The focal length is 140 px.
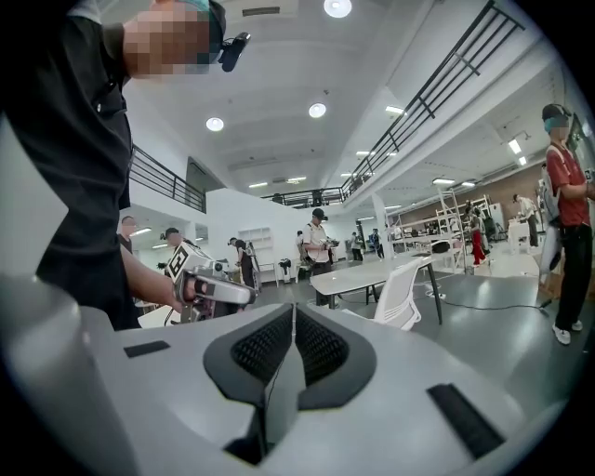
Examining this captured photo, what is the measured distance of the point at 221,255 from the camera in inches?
175.27

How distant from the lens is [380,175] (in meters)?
3.36

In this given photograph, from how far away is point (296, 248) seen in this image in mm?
4638

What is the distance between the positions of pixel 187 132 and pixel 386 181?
20.689ft

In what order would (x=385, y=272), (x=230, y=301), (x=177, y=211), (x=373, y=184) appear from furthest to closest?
(x=373, y=184)
(x=177, y=211)
(x=385, y=272)
(x=230, y=301)

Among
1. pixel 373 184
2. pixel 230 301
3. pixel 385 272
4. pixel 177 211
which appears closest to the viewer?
pixel 230 301

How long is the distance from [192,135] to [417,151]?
21.180 feet

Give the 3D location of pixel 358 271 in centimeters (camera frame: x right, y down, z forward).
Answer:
(60.8, 36.3, 131.3)

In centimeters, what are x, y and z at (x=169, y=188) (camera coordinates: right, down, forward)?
(-357.6, -132.8, 301.0)

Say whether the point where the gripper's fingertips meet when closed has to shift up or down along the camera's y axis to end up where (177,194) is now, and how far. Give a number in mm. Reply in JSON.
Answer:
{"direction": "up", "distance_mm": 1250}

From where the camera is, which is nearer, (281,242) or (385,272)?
(385,272)

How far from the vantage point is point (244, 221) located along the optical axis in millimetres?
4591

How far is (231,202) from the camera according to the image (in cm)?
465.2

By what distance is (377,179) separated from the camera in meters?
3.62

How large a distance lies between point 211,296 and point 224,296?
2.5 cm

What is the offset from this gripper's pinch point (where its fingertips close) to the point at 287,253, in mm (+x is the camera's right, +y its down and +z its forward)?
(-314, 531, 4471)

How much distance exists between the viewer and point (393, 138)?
288.1 centimetres

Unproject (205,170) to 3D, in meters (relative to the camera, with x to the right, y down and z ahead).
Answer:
(-3.963, -2.821, 5.132)

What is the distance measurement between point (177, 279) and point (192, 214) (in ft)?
15.72

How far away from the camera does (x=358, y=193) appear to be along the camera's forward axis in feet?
15.92

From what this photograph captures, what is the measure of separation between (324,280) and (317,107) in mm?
4618

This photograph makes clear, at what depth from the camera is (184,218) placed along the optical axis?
3.38 m

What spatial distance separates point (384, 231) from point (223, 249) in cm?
534.7

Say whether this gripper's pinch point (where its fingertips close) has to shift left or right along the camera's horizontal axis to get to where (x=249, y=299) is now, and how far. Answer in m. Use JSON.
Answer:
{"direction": "left", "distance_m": 0.063}

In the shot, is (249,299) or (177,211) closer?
(249,299)

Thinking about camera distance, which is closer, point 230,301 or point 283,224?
point 230,301

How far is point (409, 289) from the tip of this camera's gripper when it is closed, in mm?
1203
